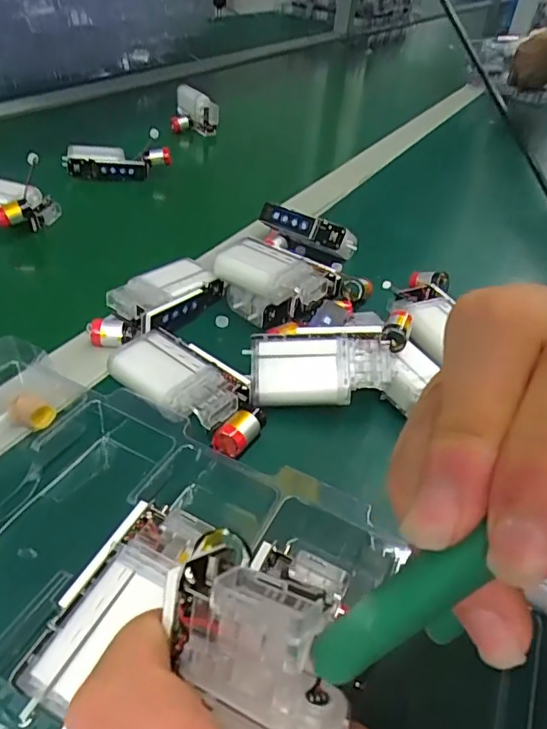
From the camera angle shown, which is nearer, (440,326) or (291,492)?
(291,492)

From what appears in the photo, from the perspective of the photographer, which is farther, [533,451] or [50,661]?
[50,661]

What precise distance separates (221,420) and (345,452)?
7.1cm

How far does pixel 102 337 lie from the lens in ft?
1.097

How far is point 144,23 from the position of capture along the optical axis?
3.501 ft

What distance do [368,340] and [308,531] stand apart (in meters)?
0.114

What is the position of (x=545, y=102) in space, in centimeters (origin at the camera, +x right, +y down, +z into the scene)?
(44.7, -43.0, 86.4)

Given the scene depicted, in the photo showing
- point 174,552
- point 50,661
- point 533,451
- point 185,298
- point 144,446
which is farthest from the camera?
point 185,298

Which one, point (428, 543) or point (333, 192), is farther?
point (333, 192)

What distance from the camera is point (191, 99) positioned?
0.747m

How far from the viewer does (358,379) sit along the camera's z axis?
0.293 metres

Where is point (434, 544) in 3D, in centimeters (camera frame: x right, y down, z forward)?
(3.1, 3.5, 10.2)

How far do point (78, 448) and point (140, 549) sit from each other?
3.81 inches

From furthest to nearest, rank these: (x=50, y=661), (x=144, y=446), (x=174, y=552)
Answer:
(x=144, y=446), (x=174, y=552), (x=50, y=661)

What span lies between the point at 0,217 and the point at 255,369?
27.6 centimetres

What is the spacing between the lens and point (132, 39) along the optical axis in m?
1.107

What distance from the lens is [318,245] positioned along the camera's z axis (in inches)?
17.35

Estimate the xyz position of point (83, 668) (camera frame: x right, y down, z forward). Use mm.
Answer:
(-64, 103, 178)

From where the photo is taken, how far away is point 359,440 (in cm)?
30.0

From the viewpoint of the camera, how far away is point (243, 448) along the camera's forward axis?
0.901ft

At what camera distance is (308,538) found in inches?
9.59

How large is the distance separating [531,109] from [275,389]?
0.825 m

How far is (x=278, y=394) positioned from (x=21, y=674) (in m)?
0.172
